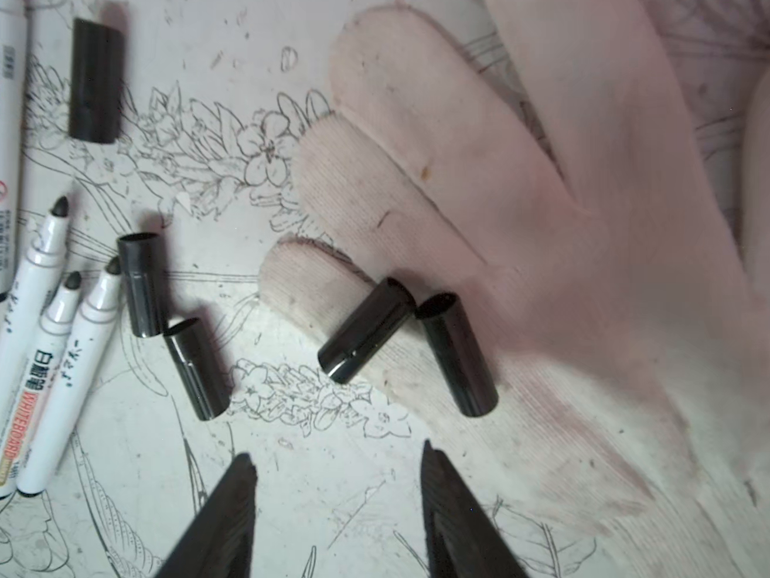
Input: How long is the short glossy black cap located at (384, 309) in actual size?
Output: 3.5 cm
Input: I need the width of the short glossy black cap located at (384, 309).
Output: 1.3 cm
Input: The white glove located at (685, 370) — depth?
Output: 11.4 cm
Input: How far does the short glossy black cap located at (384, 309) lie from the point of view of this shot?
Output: 11.8 cm
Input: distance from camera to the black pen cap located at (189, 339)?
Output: 14.0 cm
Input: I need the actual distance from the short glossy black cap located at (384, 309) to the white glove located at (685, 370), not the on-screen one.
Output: 8.8 cm
